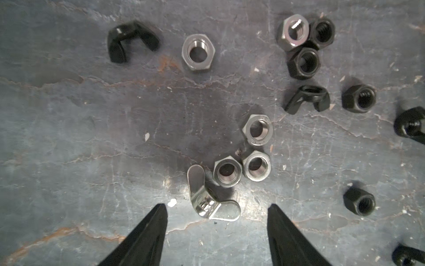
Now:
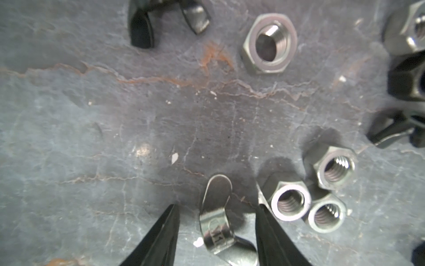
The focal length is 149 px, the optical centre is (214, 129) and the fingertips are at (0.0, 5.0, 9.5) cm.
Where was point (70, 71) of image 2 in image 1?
[72, 83]
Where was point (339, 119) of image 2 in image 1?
[260, 97]
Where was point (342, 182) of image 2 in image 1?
[267, 141]
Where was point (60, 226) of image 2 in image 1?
[65, 199]
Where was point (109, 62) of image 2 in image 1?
[98, 74]
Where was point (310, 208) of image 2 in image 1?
[245, 163]
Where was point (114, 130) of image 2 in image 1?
[102, 120]
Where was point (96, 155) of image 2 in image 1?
[90, 139]
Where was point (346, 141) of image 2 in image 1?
[269, 112]
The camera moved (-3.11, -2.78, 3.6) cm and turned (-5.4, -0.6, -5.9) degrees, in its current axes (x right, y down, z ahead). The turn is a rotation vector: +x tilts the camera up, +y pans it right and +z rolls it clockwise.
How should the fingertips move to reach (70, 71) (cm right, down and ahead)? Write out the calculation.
In image 1: (72, 83)
Lens distortion: small
Corrected for the turn = (72, 83) rotated by (5.4, 0.6, 5.9) degrees = (76, 53)
Parallax in y = 53 - 71 = -18 px
Pixels from centre = 53 - 129 = -76 px
Depth = (focal length * move down - pixels from centre * move ahead) / parallax = (149 * (-2.78) - (-76) * 3.6) / (-18) = (-414.22 - (-273.6)) / (-18) = -140.62 / (-18) = 7.8 cm
Right of the camera ≈ -7.6 cm
Down from the camera ≈ -2.8 cm
From the fingertips = (right, down, depth) - fingertips = (-7.6, -2.8, 7.8) - (0.0, 5.0, 9.5) = (-7.6, -7.8, -1.7) cm
Is that point where the fingertips would close? no
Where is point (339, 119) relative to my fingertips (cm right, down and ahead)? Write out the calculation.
In image 1: (260, 97)
Lens distortion: small
Corrected for the turn = (260, 97) rotated by (5.4, 0.6, 5.9) degrees = (267, 87)
Parallax in x = 267 - 339 = -72 px
Pixels from centre = 267 - 214 = 53 px
Depth = (focal length * move right - pixels from centre * move ahead) / parallax = (149 * (-3.11) - 53 * 3.6) / (-72) = (-463.39 - 190.8) / (-72) = -654.19 / (-72) = 9.1 cm
Right of the camera = (x - centre x) * depth / focal length = (339 - 214) * 9.1 / 149 = 7.6 cm
Down from the camera = (y - centre y) * depth / focal length = (119 - 129) * 9.1 / 149 = -0.6 cm
From the fingertips = (right, down, depth) - fingertips = (7.6, -0.6, 9.1) - (0.0, 5.0, 9.5) = (7.6, -5.6, -0.4) cm
Is that point where the fingertips would close? no
